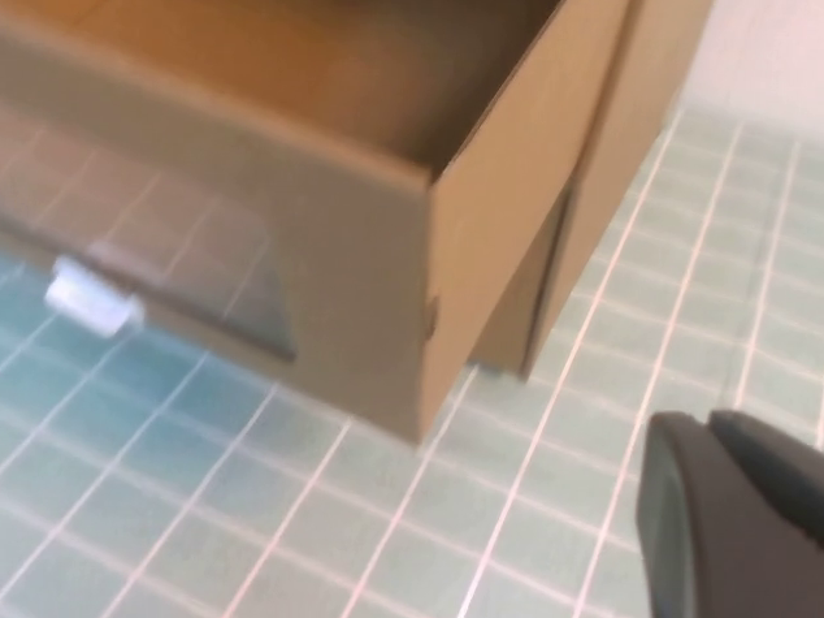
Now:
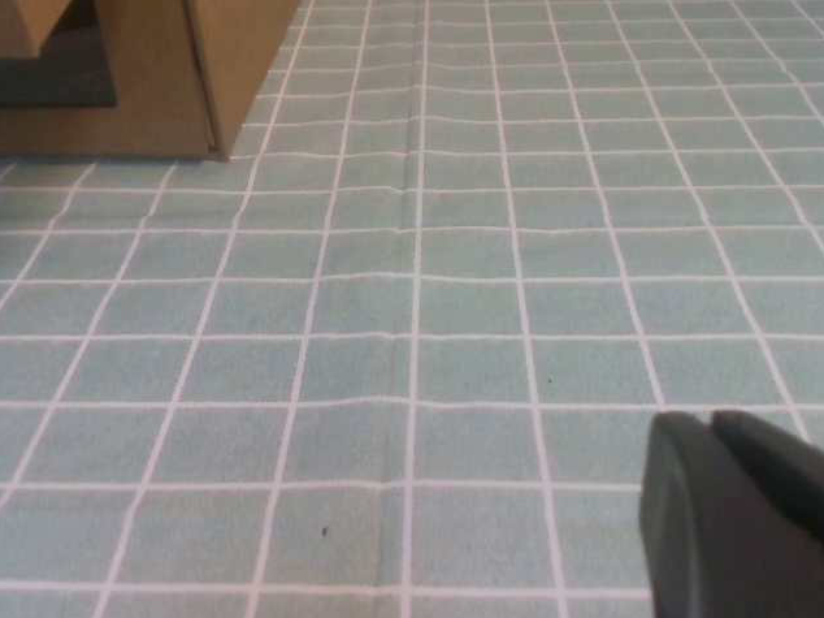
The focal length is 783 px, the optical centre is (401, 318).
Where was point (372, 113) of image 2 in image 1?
[687, 365]
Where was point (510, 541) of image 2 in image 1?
out of view
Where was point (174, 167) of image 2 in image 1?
[475, 372]
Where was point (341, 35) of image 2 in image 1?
[678, 224]
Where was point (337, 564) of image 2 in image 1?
out of view
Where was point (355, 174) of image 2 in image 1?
hidden
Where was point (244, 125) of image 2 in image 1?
[553, 331]
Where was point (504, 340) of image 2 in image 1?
out of view
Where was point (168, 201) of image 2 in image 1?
[460, 419]
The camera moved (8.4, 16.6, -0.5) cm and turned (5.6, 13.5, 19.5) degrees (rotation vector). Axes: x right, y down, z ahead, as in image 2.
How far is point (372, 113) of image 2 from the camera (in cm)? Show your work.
In image 1: (687, 365)
Lens distortion: small
Without the rotation = (687, 365) rotated by (-5.6, -13.5, -19.5) degrees = (507, 373)
Parallax in y = 373 - 113 = 260 px
Pixels from centre = 373 - 318 = 55 px
Depth = (focal length * move down - pixels from centre * move ahead) / parallax = (783 * 16.6 - 55 * (-0.5)) / 260 = (12997.8 - (-27.5)) / 260 = 13025.3 / 260 = 50.1 cm
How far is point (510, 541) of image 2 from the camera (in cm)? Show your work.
In image 1: out of view, so can't triangulate
Depth: about 26.1 cm
